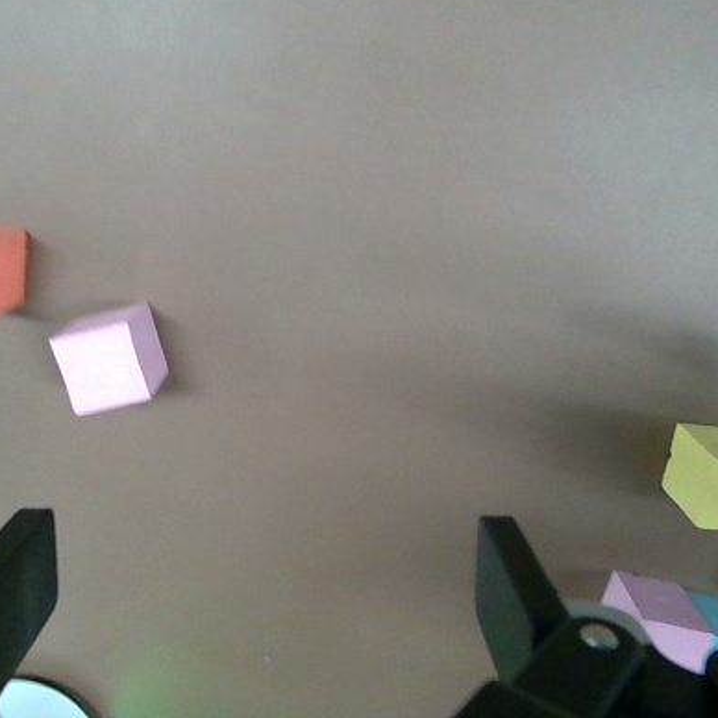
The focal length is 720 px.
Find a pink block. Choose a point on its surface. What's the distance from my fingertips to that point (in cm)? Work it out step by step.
Where the fingertips would meet: pixel (268, 553), depth ~ 16.4 cm
Pink block: pixel (111, 361), depth ~ 52.0 cm
Forward = object depth - fingertip depth = 52.0 - 16.4 = 35.6 cm
Right of the fingertips ~ -13.5 cm
Down from the fingertips ~ -0.4 cm
Distance = sqrt(forward**2 + right**2 + down**2) = sqrt(35.6**2 + (-13.5)**2 + (-0.4)**2) = 38.1 cm
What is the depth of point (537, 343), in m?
0.573
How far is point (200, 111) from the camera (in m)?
0.539
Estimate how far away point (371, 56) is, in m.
0.527
